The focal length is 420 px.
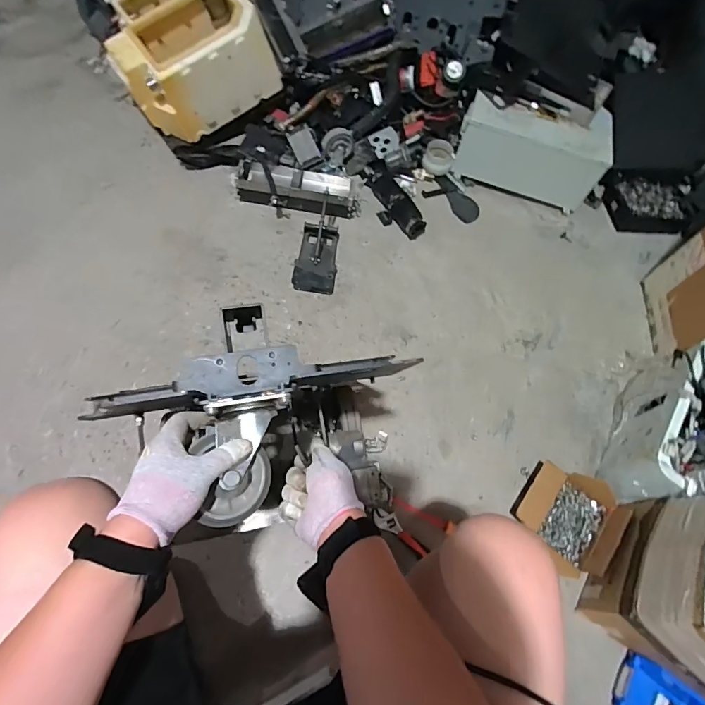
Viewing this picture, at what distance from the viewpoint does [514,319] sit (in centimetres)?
114.4

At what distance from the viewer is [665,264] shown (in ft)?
3.700

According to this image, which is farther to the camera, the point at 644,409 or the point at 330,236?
the point at 330,236

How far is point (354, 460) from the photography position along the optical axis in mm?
748

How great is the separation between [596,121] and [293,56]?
3.105 ft

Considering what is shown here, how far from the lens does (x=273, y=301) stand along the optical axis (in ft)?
3.584

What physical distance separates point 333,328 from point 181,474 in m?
0.722

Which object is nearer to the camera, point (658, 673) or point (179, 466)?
point (179, 466)

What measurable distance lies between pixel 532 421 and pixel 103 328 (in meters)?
1.060

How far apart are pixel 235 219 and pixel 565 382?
1012 millimetres

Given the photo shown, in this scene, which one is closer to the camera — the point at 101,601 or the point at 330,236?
the point at 101,601

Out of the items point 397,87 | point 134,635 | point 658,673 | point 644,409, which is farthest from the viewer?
point 397,87

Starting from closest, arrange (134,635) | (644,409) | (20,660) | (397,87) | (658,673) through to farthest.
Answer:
1. (20,660)
2. (134,635)
3. (658,673)
4. (644,409)
5. (397,87)

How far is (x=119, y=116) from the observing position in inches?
56.43

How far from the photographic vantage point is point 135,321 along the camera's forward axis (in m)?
1.020

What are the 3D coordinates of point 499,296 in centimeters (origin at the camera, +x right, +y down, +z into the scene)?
(41.1, -15.7, 116.6)

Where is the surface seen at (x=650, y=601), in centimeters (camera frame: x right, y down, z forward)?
(47.7, 39.9, 66.7)

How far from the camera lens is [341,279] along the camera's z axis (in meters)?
1.159

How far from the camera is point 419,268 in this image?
1187 millimetres

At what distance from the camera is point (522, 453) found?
0.975m

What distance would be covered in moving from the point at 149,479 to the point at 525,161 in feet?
4.405

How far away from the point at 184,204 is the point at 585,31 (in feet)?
4.455

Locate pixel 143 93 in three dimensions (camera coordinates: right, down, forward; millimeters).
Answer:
(-596, -739, 1191)
